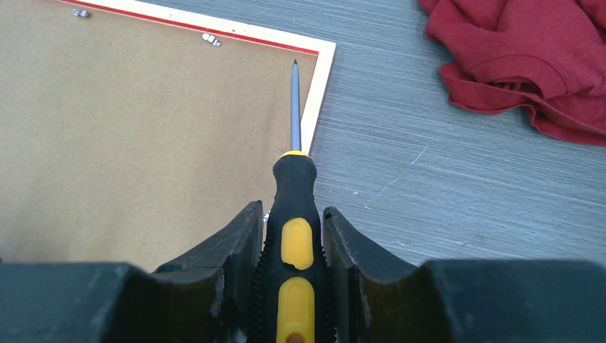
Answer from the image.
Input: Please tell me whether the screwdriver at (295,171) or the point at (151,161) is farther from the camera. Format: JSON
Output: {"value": "point at (151,161)"}
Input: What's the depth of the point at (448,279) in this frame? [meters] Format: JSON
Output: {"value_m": 0.035}
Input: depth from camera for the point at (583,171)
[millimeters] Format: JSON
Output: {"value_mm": 324}
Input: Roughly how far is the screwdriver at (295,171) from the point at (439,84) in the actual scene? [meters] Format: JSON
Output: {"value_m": 0.278}
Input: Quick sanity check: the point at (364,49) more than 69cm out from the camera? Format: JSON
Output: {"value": false}
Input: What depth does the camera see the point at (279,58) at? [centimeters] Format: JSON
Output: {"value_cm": 34.5}
